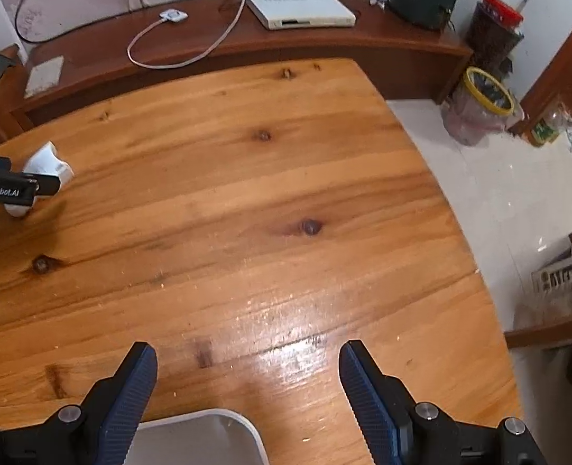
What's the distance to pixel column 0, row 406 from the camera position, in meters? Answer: about 0.178 metres
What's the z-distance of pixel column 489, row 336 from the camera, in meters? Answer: about 0.272 metres
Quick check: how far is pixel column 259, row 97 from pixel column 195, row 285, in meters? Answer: about 0.226 metres
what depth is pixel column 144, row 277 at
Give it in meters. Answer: about 0.253 metres
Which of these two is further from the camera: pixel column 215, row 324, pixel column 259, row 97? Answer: pixel column 259, row 97
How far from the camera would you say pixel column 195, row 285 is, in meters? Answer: about 0.256 metres
